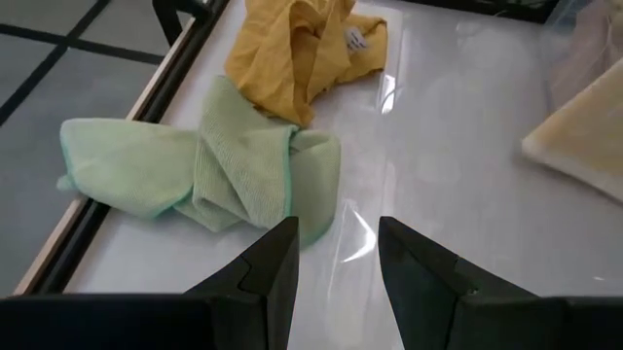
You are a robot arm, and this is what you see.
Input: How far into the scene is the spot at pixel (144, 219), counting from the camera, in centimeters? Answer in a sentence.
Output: The spot at pixel (144, 219) appears at a camera distance of 34.4 centimeters.
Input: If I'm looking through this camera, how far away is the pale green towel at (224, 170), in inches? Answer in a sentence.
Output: Relative to the camera, the pale green towel at (224, 170) sits at a depth of 12.3 inches.
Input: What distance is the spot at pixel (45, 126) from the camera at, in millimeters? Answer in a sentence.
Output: Relative to the camera, the spot at pixel (45, 126) sits at a depth of 1455 millimeters.
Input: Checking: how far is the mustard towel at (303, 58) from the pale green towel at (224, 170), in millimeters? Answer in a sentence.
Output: Measured in 3D, the distance from the mustard towel at (303, 58) to the pale green towel at (224, 170) is 176 millimeters.
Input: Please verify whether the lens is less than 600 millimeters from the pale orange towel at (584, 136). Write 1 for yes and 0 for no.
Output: 1
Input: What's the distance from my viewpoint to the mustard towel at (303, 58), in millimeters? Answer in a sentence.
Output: The mustard towel at (303, 58) has a depth from the camera of 388 millimeters.
